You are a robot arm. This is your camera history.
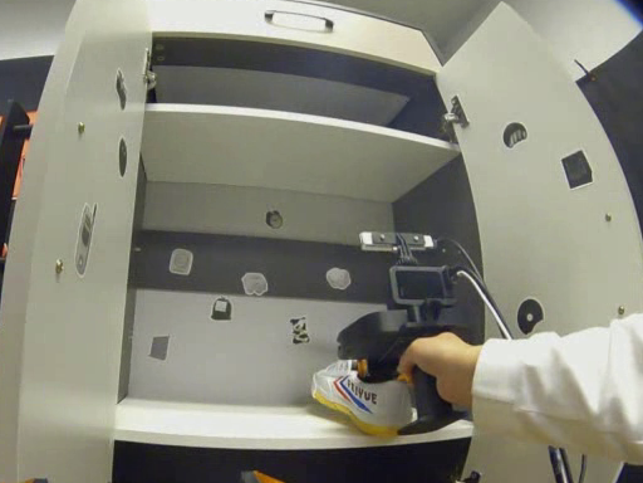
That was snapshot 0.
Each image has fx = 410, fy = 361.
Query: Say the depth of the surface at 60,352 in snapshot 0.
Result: ~7.1 inches.
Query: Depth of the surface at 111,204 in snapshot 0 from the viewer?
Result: ~12.1 inches.
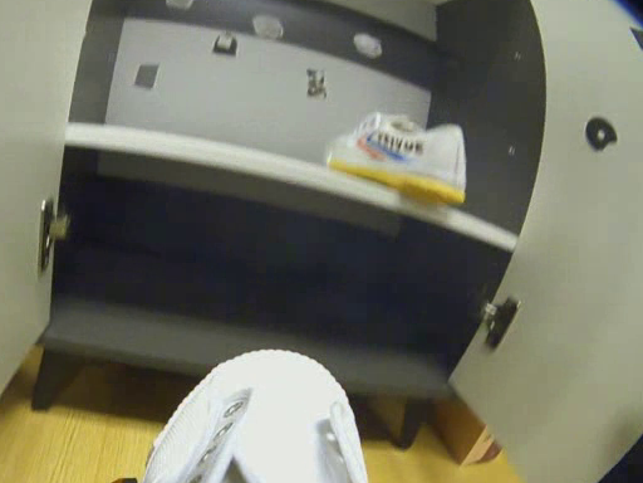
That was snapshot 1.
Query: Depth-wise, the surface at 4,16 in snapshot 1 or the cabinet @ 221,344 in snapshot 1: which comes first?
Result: The surface at 4,16 in snapshot 1.
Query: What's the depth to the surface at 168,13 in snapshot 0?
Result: ~22.2 inches.
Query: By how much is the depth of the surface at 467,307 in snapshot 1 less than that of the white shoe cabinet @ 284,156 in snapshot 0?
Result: 6.5 inches.
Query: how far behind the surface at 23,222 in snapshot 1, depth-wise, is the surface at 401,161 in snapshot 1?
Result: ~6.9 inches.
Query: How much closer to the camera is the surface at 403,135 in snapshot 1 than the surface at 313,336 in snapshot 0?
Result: 13.6 inches.
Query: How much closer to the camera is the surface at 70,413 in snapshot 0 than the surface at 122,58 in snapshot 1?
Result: 12.1 inches.
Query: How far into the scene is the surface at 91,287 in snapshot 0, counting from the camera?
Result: ~9.8 inches.
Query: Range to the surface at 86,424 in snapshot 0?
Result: ~9.0 inches.
